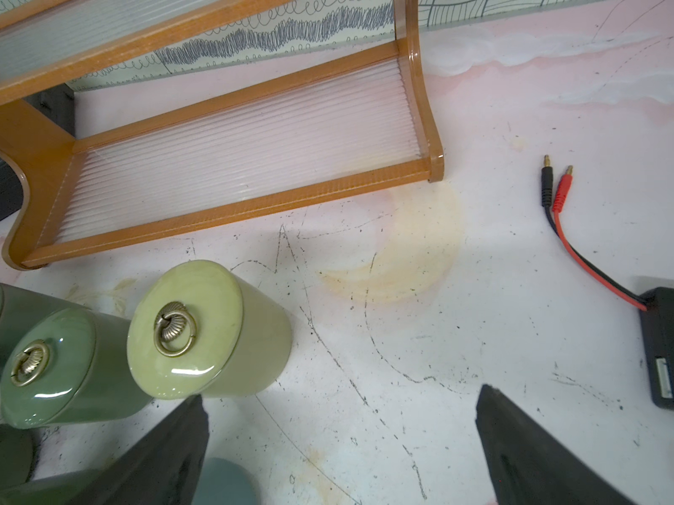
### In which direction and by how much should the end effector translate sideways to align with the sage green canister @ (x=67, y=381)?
Left 18.1cm.

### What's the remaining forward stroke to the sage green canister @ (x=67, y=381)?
Approx. 6.6cm.

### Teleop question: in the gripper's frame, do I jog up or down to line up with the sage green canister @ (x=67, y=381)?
Down.

